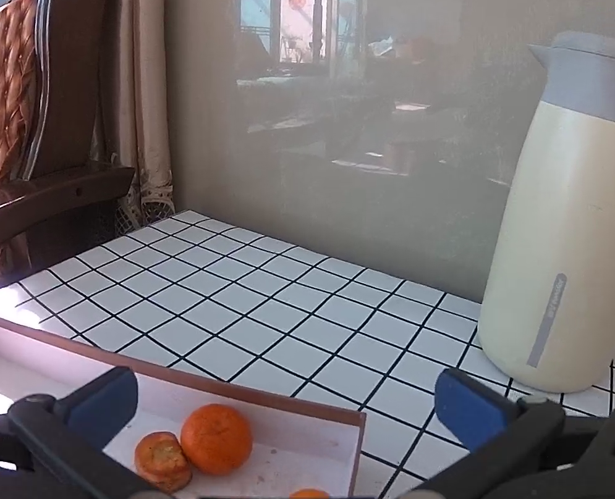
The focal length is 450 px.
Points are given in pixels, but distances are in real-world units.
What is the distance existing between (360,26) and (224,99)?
0.22 metres

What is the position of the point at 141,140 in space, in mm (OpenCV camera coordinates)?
(-241, -161, 633)

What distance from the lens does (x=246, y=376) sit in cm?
33.9

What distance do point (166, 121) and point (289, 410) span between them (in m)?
0.51

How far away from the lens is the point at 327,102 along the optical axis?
1.673 feet

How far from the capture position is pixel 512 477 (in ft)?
0.21

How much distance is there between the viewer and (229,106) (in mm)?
588

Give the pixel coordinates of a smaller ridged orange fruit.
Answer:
(164,459)

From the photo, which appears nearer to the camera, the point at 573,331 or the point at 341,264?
the point at 573,331

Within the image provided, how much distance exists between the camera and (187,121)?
2.087 ft

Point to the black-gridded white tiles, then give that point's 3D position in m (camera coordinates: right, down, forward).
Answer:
(275, 301), at (-0.030, 0.050, 0.437)

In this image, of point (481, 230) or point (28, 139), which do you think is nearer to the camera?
point (481, 230)

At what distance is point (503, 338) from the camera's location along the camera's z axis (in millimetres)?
339

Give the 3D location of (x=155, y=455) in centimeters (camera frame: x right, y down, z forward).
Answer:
(-8.5, 11.6, 23.1)

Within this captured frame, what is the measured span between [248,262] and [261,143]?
16.5cm

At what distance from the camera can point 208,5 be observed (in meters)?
0.55

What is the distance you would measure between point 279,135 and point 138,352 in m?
0.32

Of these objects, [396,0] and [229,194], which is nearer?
[396,0]

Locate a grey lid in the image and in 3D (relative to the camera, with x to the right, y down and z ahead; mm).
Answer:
[606, 47], at (197, -133, 235)

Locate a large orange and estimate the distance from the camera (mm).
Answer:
(216, 438), 239 mm

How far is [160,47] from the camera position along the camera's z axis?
0.58 metres
